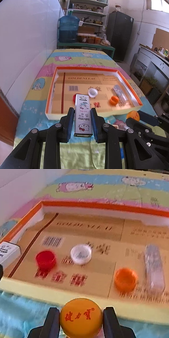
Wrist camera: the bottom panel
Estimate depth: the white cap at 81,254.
roughly 27.3 cm
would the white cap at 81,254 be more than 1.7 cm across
yes
